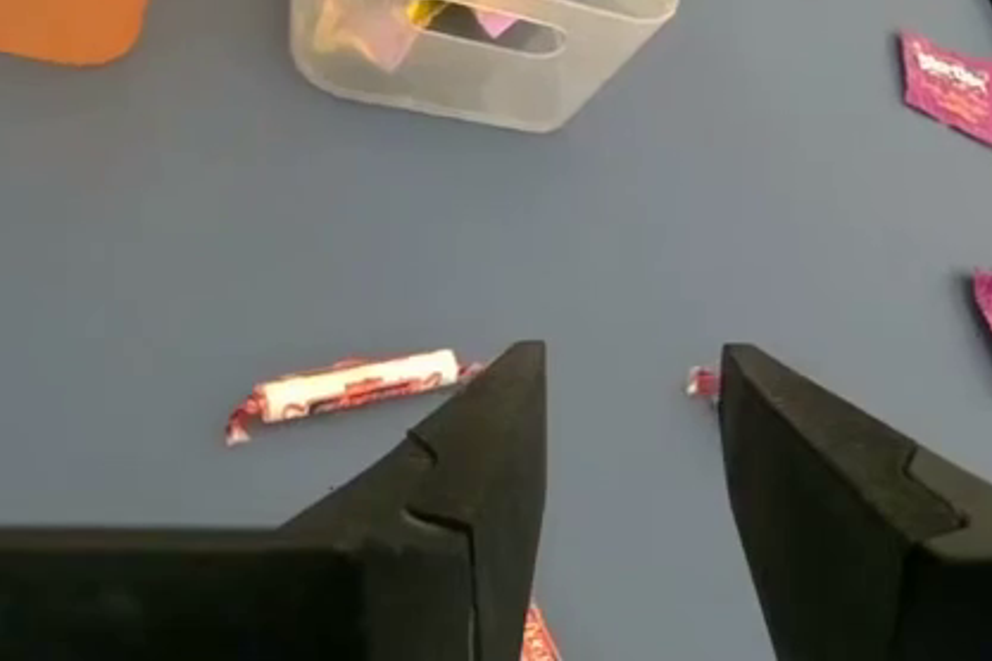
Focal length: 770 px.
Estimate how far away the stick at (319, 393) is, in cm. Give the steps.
True span ≈ 7.3 cm
Edges: (230, 417), (456, 358)
Span in pixels = √((456 − 230)² + (417 − 358)²) = 234 px
Depth = focal length × true span / span in pixels = 770 × 7.3 / 234 = 24.0 cm
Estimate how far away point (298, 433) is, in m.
0.24
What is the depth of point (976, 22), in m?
0.57
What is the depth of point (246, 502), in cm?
22.5
